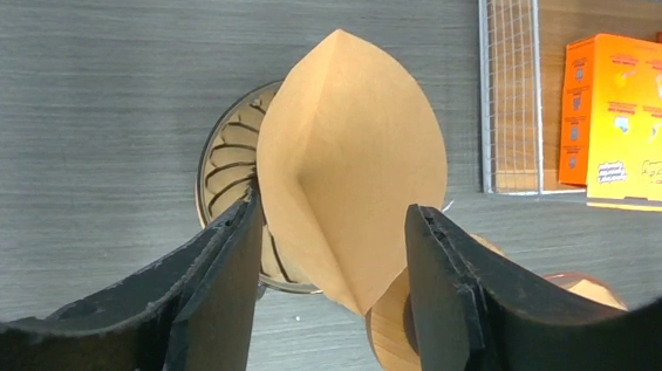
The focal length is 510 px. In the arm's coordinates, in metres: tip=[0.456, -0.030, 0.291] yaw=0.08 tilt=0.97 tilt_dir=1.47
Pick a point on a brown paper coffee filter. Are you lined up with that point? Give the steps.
Brown paper coffee filter: at (352, 157)
Where the gripper would land if lowered straight down: (303, 203)
Error right in the picture ≈ 0.022 m
Error up in the picture ≈ 0.018 m
Picture right, in the arm's axes = (cos(yaw), sin(yaw)) = (cos(0.08), sin(0.08)) = (0.997, 0.080)
Picture up, in the arm's axes = (-sin(yaw), cos(yaw)) = (-0.080, 0.997)
Move = error right × picture right + error up × picture up = 0.022 × (0.997, 0.080) + 0.018 × (-0.080, 0.997) = (0.020, 0.020) m
Goal = tip + move = (0.456, -0.030) + (0.020, 0.020) = (0.476, -0.010) m
Length of the move = √(0.020² + 0.020²) = 0.028 m
Lined up (within 0.02 m)? 0.028 ≥ 0.02, so no
